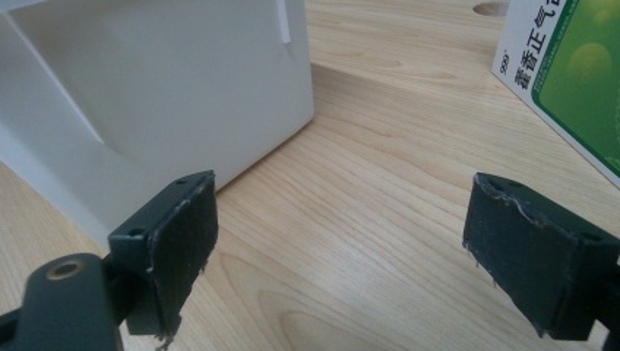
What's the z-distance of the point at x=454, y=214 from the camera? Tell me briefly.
0.162 meters, roughly.
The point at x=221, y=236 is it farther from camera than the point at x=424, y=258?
Yes.
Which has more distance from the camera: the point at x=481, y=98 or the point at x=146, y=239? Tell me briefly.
Farther: the point at x=481, y=98
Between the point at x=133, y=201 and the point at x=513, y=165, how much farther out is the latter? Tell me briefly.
The point at x=513, y=165 is 0.034 meters farther back.
